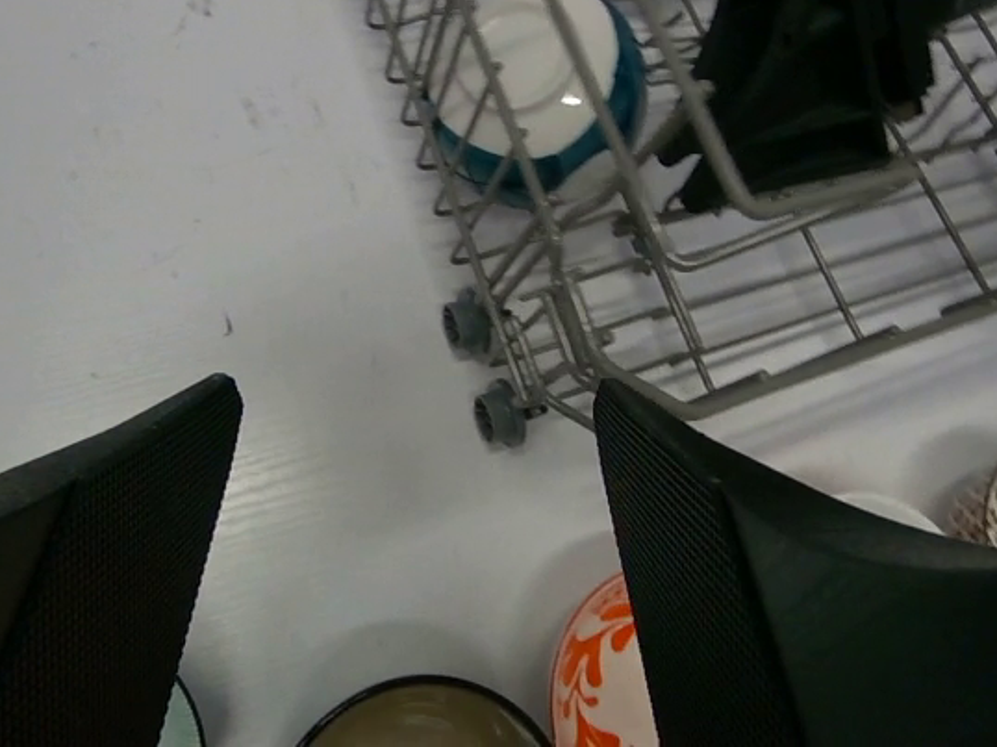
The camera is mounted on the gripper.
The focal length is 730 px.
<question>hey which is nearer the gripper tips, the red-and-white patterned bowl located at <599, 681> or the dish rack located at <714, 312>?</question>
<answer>The red-and-white patterned bowl.</answer>
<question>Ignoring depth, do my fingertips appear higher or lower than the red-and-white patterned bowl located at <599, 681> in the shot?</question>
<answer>Higher.</answer>
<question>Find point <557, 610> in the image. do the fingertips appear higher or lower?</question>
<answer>Higher.</answer>
